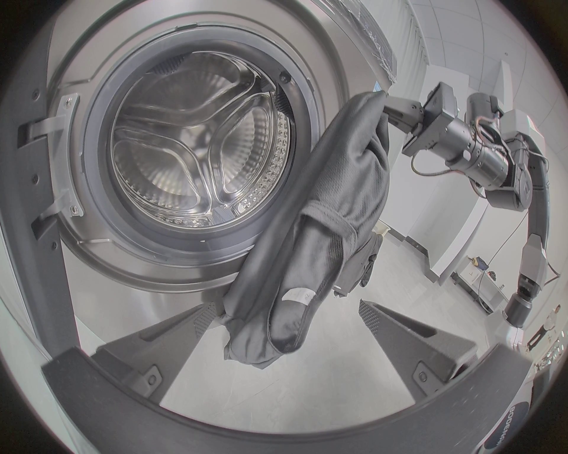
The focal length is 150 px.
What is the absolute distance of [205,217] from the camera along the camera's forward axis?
493 millimetres

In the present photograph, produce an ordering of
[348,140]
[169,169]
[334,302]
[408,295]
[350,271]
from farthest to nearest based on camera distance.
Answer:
[408,295] → [334,302] → [350,271] → [169,169] → [348,140]

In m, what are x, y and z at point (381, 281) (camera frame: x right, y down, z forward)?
(0.671, 0.377, 0.909)

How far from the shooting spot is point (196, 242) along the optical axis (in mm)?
248

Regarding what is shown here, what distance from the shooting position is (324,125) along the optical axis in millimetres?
223

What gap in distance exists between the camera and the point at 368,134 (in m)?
0.11

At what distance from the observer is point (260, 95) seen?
1.199 ft

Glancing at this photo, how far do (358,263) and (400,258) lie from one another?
1289 mm

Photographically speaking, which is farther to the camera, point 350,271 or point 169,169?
point 350,271

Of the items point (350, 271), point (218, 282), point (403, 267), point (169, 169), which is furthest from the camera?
point (403, 267)

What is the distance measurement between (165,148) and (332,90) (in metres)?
0.41

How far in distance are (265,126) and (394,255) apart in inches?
65.83

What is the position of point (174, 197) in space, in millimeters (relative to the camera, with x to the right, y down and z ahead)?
(-334, -90, 402)

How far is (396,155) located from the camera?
1.77 meters

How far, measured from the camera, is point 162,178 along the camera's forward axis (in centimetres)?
35.4

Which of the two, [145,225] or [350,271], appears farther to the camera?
[350,271]

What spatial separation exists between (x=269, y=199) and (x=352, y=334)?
618mm

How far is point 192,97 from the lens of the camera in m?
0.28

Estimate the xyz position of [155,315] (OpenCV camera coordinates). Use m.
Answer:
(-0.253, 0.175, 0.219)

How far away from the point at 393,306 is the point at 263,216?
94.5cm

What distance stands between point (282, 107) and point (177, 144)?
0.30m

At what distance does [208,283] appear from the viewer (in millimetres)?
262

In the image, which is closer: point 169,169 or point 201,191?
point 169,169
